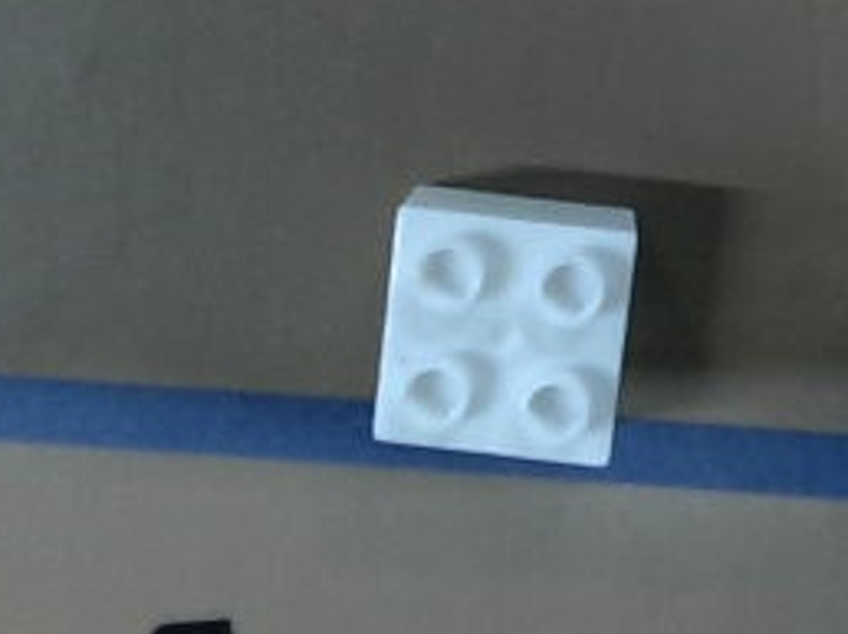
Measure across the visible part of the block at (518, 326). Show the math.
True size ≈ 3.1 cm
Edge pixels: (388, 312), (623, 339)
Apparent size = √((623 − 388)² + (339 − 312)²) = 237 px
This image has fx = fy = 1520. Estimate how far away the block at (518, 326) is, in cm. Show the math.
Depth = focal length × true size / apparent size = 1520 × 3.1 / 237 = 19.9 cm
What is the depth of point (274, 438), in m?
0.222
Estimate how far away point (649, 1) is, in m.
0.215
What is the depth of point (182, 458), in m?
0.223
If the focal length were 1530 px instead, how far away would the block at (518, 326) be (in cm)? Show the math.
Depth = focal length × true size / apparent size = 1530 × 3.1 / 237 = 20.0 cm
